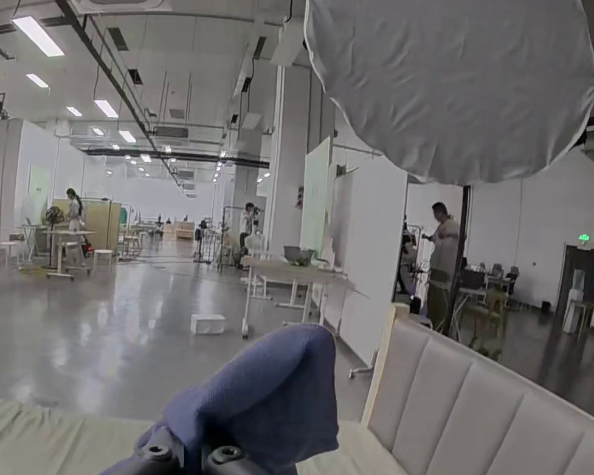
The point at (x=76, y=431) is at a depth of 0.65 metres.
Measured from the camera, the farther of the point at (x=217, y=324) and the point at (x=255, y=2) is the point at (x=255, y=2).
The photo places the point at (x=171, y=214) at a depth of 7.15 metres.
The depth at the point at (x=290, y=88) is 6.04 metres.
